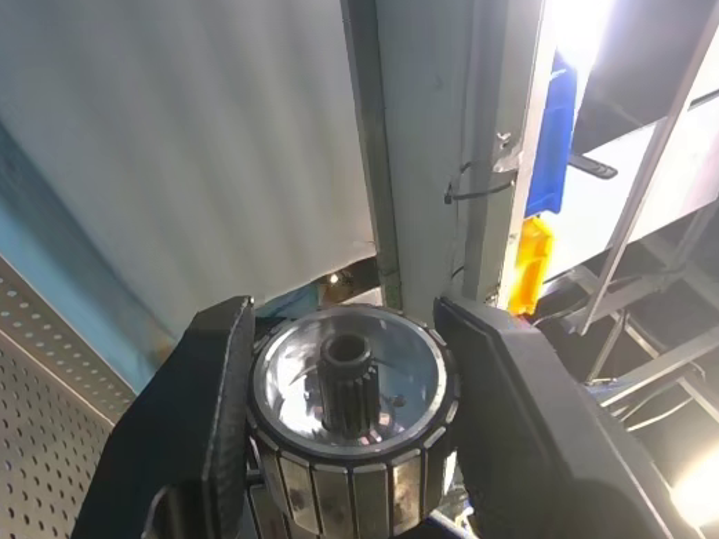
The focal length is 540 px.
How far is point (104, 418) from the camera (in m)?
0.516
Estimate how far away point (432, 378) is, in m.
0.082
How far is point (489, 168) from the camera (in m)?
0.485
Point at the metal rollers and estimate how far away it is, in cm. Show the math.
Location: (349, 421)
Opposite edges: (337, 538), (363, 307)
Size in the image = √((363 − 337)² + (538 − 307)²) = 232 px
True size ≈ 3.7 cm
Depth = focal length × true size / size in the image = 540 × 3.7 / 232 = 8.6 cm
